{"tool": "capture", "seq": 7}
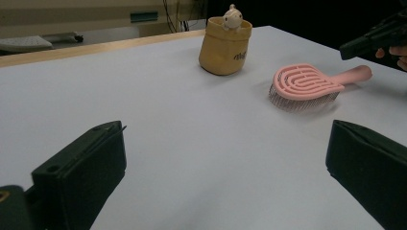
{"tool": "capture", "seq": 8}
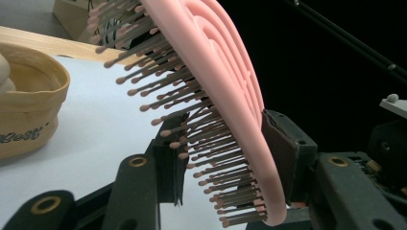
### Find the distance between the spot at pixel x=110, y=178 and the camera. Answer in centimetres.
The camera is 22.5 centimetres from the spot at pixel x=110, y=178.

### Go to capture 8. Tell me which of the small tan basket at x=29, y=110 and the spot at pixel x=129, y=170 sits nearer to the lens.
The spot at pixel x=129, y=170 sits closer.

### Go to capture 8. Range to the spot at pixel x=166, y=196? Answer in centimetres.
It's roughly 8.0 centimetres from the lens.

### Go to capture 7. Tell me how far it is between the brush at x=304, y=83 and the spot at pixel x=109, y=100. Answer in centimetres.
Somewhere around 26.8 centimetres.

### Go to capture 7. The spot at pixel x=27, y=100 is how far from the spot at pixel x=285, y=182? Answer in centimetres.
My estimate is 30.1 centimetres.

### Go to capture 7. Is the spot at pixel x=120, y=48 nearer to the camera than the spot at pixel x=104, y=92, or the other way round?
The nearer one is the spot at pixel x=104, y=92.

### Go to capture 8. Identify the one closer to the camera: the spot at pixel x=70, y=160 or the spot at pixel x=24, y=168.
The spot at pixel x=24, y=168 is in front.

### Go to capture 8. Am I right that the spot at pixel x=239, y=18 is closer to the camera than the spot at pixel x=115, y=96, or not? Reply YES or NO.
NO

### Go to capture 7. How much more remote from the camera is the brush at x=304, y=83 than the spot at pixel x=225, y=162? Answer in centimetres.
9.2 centimetres farther.

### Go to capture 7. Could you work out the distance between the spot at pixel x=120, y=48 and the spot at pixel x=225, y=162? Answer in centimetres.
~31.8 centimetres

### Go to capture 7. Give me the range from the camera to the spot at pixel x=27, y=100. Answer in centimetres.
The depth is 24.4 centimetres.

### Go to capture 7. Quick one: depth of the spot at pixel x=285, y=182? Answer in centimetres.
It's about 19.6 centimetres away.

